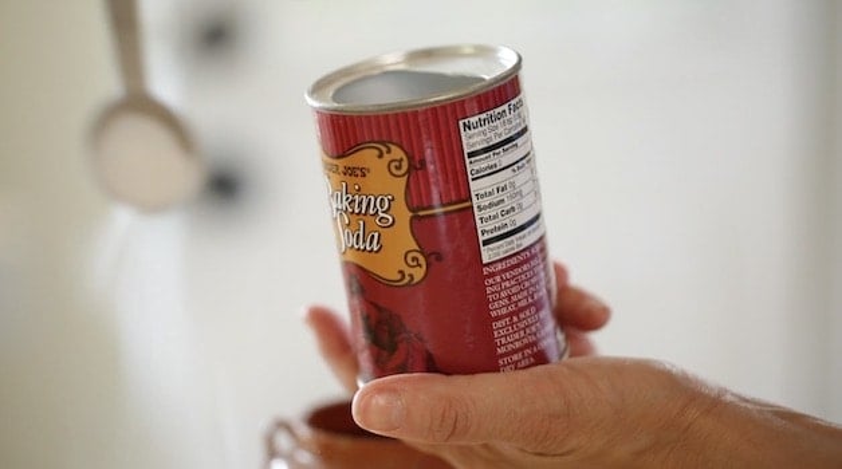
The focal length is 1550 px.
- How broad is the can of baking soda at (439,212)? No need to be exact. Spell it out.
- Six centimetres
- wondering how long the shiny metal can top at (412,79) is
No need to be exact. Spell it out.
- Seven centimetres
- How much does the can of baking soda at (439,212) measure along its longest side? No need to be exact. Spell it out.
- Ten centimetres
